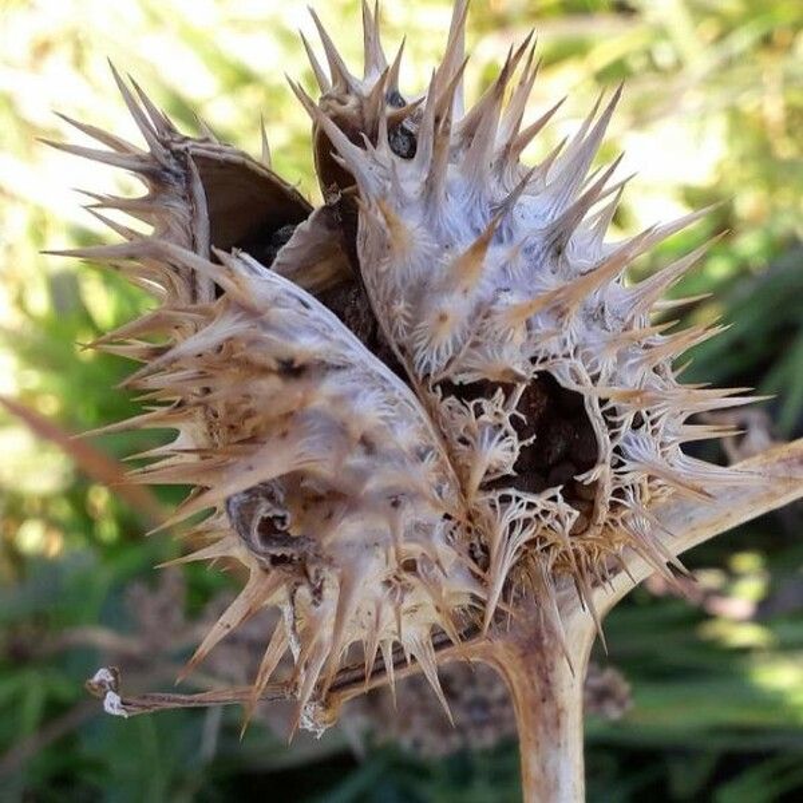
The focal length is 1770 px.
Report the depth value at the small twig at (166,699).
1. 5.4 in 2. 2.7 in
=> 1. 5.4 in
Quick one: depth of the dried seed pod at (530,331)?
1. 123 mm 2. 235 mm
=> 1. 123 mm
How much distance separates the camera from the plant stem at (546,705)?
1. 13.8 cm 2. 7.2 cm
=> 1. 13.8 cm
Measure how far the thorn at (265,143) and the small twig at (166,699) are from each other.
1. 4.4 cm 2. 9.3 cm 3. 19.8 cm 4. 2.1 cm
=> 1. 4.4 cm
